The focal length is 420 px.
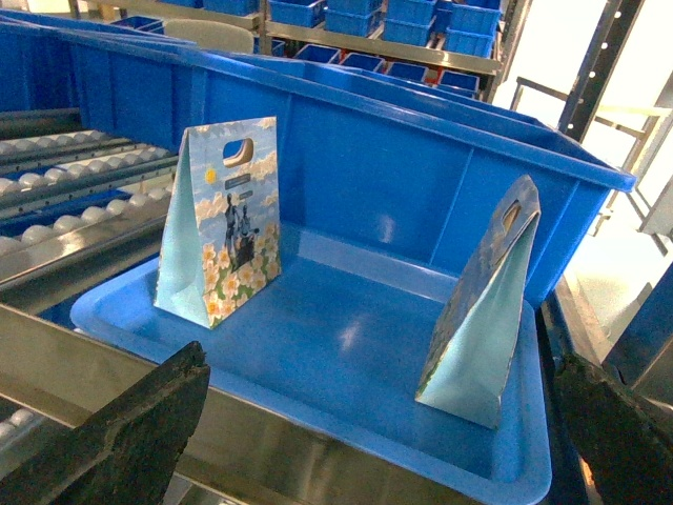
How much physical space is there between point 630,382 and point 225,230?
32.3cm

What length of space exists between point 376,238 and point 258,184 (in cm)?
15.3

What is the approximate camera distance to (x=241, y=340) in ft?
1.09

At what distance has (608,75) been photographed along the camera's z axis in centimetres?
72.8

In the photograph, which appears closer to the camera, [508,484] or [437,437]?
[508,484]

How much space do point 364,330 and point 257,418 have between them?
0.495 ft

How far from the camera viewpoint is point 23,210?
1.783 ft

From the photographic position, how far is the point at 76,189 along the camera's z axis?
607mm

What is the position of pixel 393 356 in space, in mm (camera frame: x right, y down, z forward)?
(41, 78, 354)

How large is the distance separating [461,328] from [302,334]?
13.9 cm

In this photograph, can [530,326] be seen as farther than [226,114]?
No

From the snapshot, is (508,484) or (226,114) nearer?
(508,484)

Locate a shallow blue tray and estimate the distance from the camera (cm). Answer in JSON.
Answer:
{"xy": [315, 368], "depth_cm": 32.2}

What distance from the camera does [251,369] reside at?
307 millimetres

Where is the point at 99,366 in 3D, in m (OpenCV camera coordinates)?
(-0.159, 0.067, 0.272)

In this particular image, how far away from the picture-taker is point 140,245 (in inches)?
17.24

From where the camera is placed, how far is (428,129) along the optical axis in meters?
0.40

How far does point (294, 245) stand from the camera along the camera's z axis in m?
0.48
